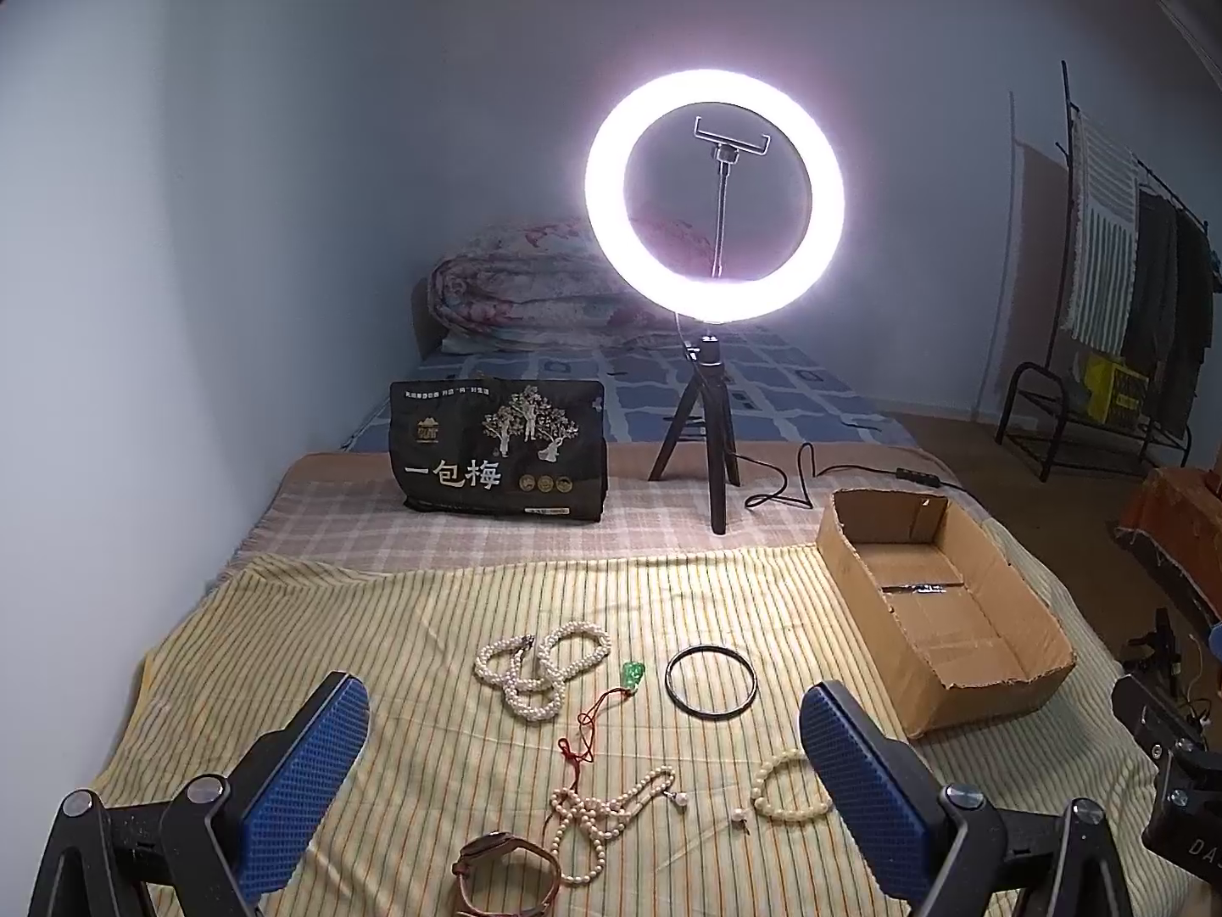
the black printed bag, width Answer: Approximately 14.4cm.
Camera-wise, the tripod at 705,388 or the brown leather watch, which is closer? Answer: The brown leather watch, by the look of it.
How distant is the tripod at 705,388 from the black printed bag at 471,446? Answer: Roughly 25.6cm in a straight line.
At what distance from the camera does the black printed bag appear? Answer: 54.5cm.
